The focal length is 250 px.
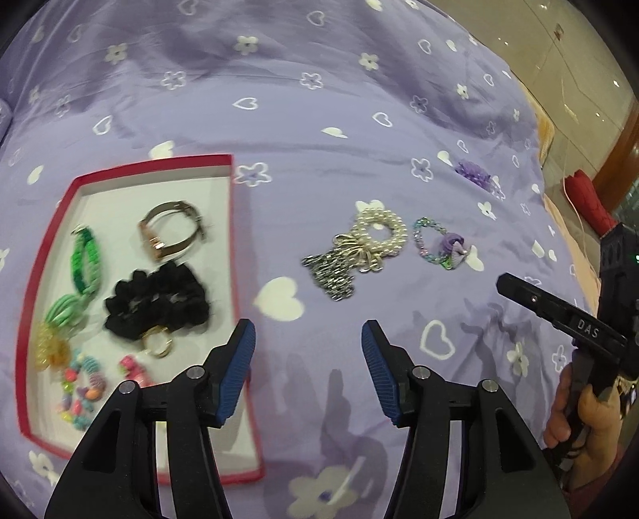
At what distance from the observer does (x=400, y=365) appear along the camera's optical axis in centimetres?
7.9

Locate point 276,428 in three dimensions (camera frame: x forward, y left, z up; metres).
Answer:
(0.133, 0.020, -0.107)

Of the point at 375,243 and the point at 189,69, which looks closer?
the point at 375,243

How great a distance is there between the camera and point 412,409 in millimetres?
60

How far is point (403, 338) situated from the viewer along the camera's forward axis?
0.615 ft

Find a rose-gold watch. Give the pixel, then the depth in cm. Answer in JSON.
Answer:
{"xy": [172, 231], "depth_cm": 20.7}

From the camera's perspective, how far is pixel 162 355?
14.5 cm

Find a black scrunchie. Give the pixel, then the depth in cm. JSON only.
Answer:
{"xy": [158, 301], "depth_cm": 15.0}

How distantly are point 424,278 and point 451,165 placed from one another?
31.3 cm

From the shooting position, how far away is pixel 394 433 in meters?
0.13

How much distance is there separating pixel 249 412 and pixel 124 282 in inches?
5.27

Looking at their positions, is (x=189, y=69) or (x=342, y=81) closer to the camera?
(x=189, y=69)

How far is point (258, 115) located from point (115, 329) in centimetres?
32.2

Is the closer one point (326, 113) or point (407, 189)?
point (407, 189)

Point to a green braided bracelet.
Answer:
[85,259]

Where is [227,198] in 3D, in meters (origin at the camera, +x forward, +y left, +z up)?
(0.241, 0.085, 0.067)

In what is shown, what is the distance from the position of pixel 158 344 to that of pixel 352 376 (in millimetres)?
143

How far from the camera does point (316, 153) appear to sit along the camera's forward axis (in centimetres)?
29.7

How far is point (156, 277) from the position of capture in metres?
0.16

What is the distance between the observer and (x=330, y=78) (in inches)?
14.75
